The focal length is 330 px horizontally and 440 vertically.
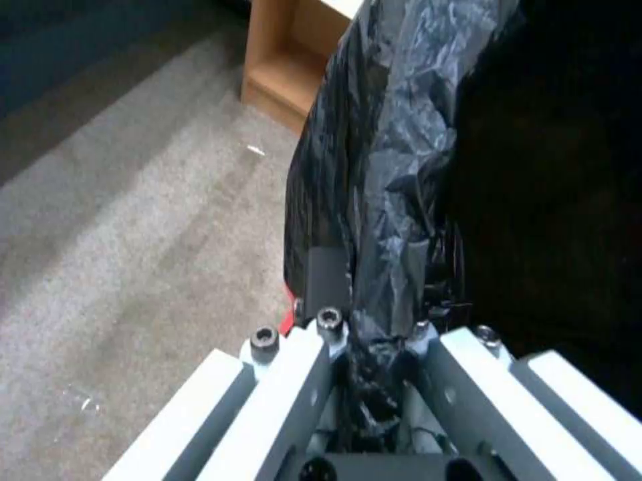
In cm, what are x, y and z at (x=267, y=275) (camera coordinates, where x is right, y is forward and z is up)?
(-10.3, 66.2, -5.5)

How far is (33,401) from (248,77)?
69.9 cm

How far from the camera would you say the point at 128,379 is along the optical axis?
1.587 ft

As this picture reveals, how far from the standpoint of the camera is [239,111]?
35.48 inches

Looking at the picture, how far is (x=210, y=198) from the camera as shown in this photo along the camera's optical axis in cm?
71.7

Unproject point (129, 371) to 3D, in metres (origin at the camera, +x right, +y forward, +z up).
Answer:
(-0.287, 0.490, -0.151)

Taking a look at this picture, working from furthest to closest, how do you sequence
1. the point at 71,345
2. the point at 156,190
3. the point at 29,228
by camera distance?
1. the point at 156,190
2. the point at 29,228
3. the point at 71,345

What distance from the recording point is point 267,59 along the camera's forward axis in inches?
37.58

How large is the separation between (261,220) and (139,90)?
42.1 centimetres

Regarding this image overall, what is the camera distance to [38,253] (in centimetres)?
53.4

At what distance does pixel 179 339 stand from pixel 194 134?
419mm

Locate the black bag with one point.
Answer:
(388,201)

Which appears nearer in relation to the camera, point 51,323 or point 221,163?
point 51,323

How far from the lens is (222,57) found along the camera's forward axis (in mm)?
1007

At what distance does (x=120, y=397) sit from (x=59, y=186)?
1.152 ft

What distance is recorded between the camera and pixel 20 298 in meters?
0.490

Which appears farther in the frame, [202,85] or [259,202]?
[202,85]

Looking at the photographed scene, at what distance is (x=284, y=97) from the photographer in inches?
34.80
